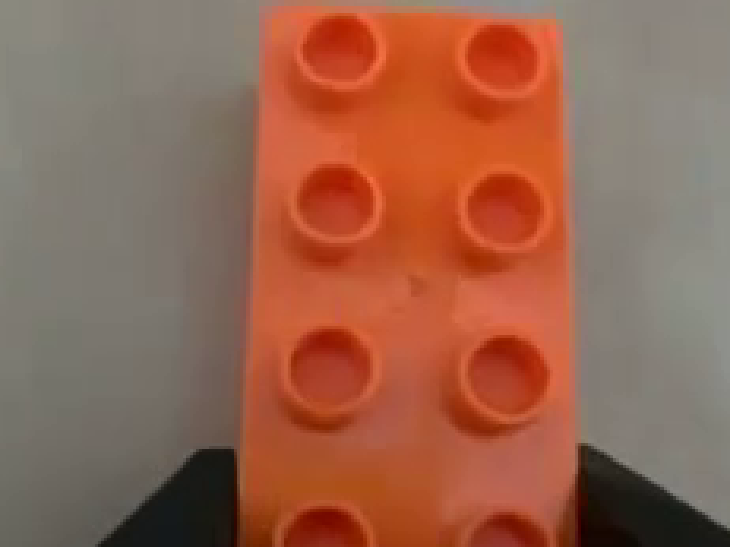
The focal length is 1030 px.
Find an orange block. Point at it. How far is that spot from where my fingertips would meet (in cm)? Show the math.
Where the fingertips would meet: pixel (390, 492), depth ≈ 10.9 cm
Orange block: pixel (406, 374), depth ≈ 8.7 cm
Forward = object depth - fingertip depth = 8.7 - 10.9 = -2.2 cm
Right of the fingertips ≈ -0.1 cm
Down from the fingertips ≈ -1.4 cm
Distance = √(forward² + right² + down²) = √((-2.2)² + (-0.1)² + (-1.4)²) = 2.6 cm
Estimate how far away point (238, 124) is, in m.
0.115
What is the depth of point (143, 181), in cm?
11.1
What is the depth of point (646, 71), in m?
0.129
